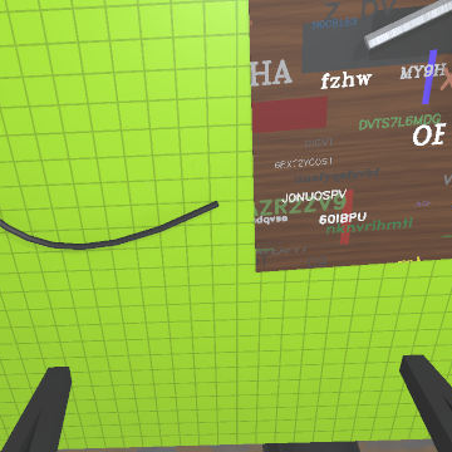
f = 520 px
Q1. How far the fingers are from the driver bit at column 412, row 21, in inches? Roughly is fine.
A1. 10 in

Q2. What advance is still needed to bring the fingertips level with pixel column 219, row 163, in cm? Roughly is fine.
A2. 24 cm

